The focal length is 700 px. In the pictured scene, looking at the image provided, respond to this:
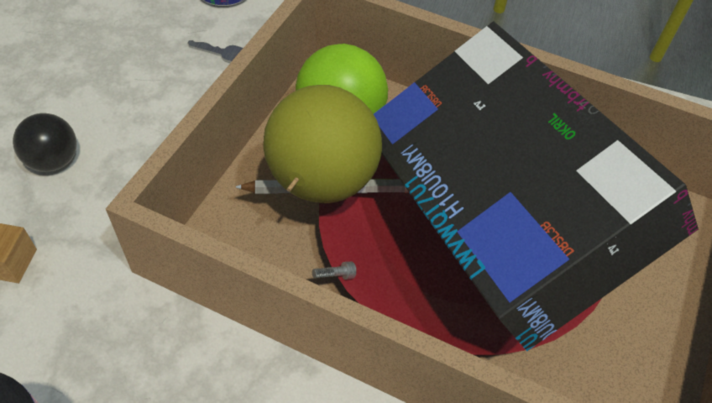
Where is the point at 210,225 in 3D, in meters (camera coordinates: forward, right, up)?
(0.500, -0.103, -0.017)

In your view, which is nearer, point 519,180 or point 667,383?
point 519,180

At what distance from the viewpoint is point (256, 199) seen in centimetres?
51.5

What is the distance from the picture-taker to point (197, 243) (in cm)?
40.7

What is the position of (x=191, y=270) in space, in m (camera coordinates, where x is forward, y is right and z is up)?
(0.430, -0.100, -0.042)

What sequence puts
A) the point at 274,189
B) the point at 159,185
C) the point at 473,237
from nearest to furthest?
the point at 473,237, the point at 159,185, the point at 274,189

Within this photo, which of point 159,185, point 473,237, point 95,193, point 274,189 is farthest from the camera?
point 95,193

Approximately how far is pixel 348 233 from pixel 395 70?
167mm

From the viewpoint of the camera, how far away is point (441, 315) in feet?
1.498

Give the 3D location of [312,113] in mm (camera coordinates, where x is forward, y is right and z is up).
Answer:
(412, -25, 51)

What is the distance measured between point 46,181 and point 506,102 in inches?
13.21

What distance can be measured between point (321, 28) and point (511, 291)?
1.030 ft

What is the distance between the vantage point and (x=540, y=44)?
164.4cm

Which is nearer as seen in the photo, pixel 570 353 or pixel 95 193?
pixel 570 353

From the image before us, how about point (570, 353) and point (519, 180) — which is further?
point (570, 353)

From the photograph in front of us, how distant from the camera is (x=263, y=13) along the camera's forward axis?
2.098 feet

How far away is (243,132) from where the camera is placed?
1.747 feet

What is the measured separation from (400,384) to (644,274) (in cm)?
20.0

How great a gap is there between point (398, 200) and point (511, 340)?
0.135 meters

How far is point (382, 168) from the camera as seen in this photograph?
52.4 cm

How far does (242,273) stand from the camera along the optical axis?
39.9cm

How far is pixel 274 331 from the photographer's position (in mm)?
443
